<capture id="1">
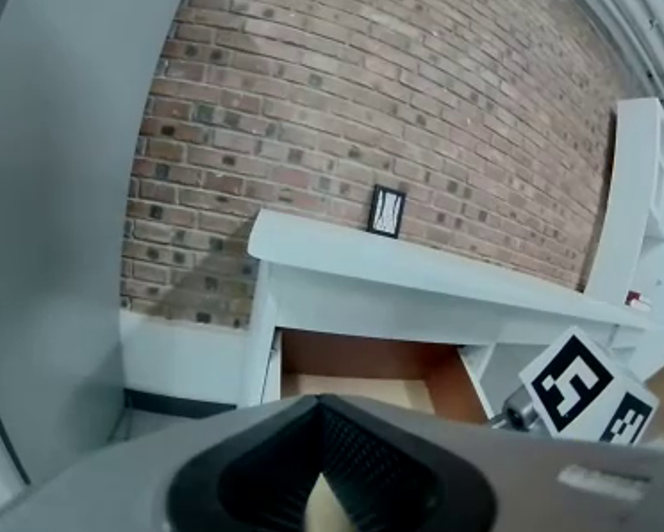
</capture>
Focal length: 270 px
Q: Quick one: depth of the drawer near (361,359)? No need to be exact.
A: 15 inches
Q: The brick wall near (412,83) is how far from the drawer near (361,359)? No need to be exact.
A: 33 inches
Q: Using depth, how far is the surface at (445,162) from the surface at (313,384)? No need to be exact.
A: 33 inches
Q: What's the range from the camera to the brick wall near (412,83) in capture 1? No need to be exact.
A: 30 inches
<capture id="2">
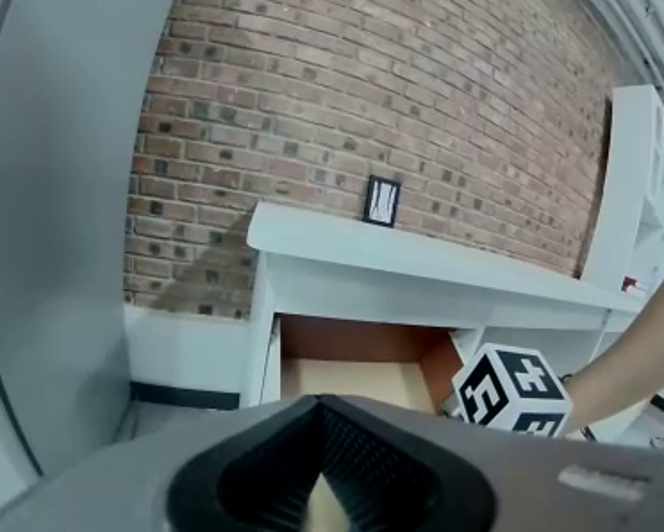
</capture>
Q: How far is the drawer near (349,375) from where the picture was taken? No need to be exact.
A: 16 inches
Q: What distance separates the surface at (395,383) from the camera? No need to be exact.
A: 17 inches
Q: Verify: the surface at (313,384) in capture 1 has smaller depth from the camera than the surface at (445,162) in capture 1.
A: yep
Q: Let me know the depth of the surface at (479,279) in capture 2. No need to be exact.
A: 11 inches
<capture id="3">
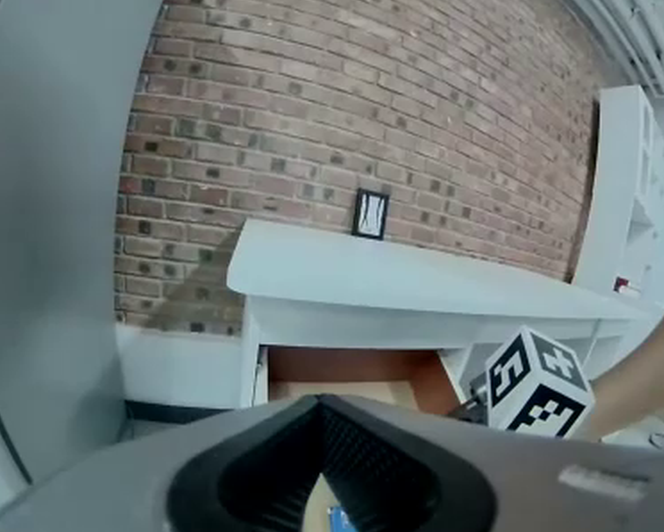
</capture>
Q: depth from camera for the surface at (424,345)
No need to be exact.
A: 14 inches
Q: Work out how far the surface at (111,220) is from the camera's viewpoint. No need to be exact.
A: 22 inches
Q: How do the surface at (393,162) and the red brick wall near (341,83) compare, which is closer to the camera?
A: the red brick wall near (341,83)
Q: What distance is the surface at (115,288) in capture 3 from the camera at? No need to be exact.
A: 26 inches
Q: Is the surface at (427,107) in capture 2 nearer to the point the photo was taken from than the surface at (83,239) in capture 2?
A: nope
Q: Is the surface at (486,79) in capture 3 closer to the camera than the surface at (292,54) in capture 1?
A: nope
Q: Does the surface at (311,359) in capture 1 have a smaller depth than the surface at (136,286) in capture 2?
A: yep
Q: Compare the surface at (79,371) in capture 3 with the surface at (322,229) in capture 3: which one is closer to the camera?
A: the surface at (79,371) in capture 3
